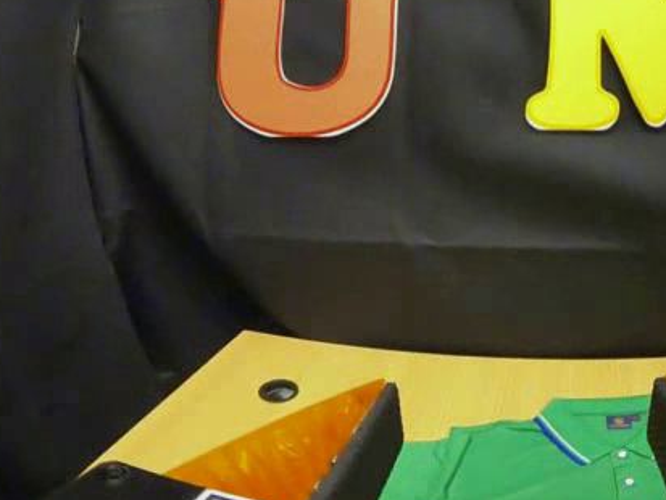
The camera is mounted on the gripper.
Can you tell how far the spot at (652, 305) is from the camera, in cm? 55.0 centimetres
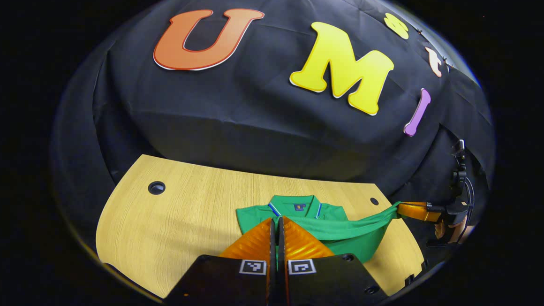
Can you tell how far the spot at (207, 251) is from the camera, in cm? 21.5 centimetres
